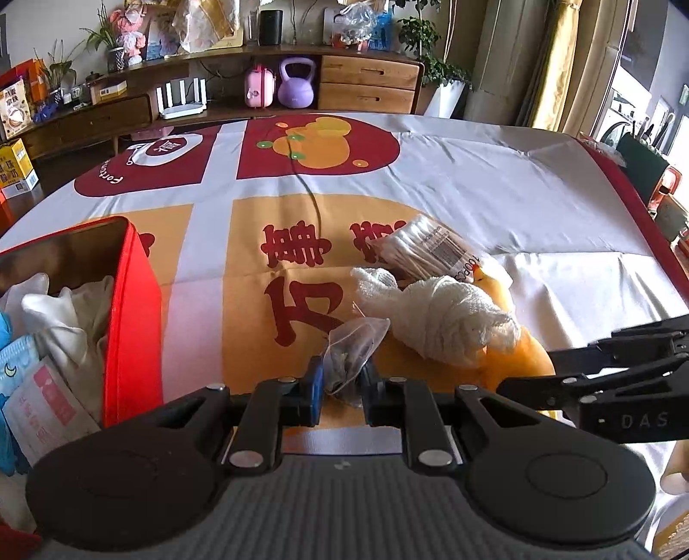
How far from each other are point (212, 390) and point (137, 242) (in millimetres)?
128

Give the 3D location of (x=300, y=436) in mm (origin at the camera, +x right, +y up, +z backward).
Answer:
(-21, -76, -153)

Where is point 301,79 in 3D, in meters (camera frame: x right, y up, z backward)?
(-0.194, 1.013, -1.327)

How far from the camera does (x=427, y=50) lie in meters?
1.369

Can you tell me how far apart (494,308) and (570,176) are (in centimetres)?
47.6

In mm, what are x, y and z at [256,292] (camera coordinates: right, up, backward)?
(-59, -4, -217)

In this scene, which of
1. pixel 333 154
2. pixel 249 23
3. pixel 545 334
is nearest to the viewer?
pixel 545 334

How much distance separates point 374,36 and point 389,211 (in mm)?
1693

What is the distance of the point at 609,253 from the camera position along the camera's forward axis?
0.306 m

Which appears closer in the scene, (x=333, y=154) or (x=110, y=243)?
(x=110, y=243)

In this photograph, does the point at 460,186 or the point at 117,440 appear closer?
the point at 117,440

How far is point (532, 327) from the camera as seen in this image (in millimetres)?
220

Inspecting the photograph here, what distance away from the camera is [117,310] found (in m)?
0.124

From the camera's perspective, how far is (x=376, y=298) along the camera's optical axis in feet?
0.605

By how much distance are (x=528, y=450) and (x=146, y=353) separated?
0.175 metres

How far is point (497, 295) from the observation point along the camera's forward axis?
0.592 feet

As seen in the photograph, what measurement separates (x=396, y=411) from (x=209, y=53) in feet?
5.765

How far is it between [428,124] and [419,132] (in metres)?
0.063

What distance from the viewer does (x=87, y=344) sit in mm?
119

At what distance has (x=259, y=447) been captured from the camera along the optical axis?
0.206ft

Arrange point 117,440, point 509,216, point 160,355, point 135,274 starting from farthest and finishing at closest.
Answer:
point 509,216
point 160,355
point 135,274
point 117,440

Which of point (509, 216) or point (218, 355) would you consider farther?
point (509, 216)

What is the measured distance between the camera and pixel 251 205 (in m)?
0.288
